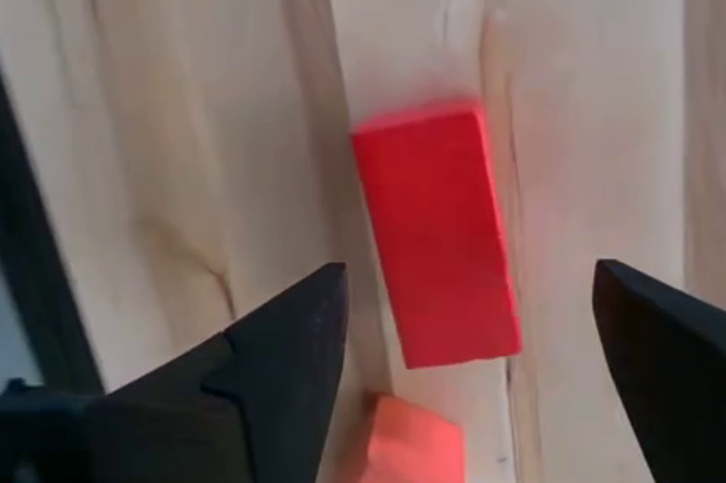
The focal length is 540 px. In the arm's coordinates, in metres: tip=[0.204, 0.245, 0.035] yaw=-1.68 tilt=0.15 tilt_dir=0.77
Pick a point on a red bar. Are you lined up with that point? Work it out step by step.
Red bar: at (435, 229)
Spot straight below the gripper: (477, 248)
Gap right in the picture ≈ -0.009 m
Gap up in the picture ≈ 0.004 m
Picture right, in the arm's axes = (cos(yaw), sin(yaw)) = (cos(-1.68), sin(-1.68)) = (-0.109, -0.994)
Picture up, in the arm's axes = (-sin(yaw), cos(yaw)) = (0.994, -0.109)
Move = gap right × picture right + gap up × picture up = -0.009 × (-0.109, -0.994) + 0.004 × (0.994, -0.109) = (0.005, 0.009) m
New position = tip + move = (0.204, 0.245) + (0.005, 0.009) = (0.209, 0.254) m
Distance to move = √(0.005² + 0.009²) = 0.010 m
Lined up (within 0.02 m)? 0.010 < 0.02, so yes
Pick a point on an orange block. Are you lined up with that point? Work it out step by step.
Orange block: at (415, 448)
Spot straight below the gripper: (477, 248)
Gap right in the picture ≈ -0.017 m
Gap up in the picture ≈ -0.069 m
Picture right, in the arm's axes = (cos(yaw), sin(yaw)) = (cos(-1.68), sin(-1.68)) = (-0.109, -0.994)
Picture up, in the arm's axes = (-sin(yaw), cos(yaw)) = (0.994, -0.109)
Move = gap right × picture right + gap up × picture up = -0.017 × (-0.109, -0.994) + (-0.069) × (0.994, -0.109) = (-0.067, 0.024) m
New position = tip + move = (0.204, 0.245) + (-0.067, 0.024) = (0.137, 0.269) m
Distance to move = √((-0.067)² + 0.024²) = 0.071 m
Lined up (within 0.02 m)? 0.071 ≥ 0.02, so no
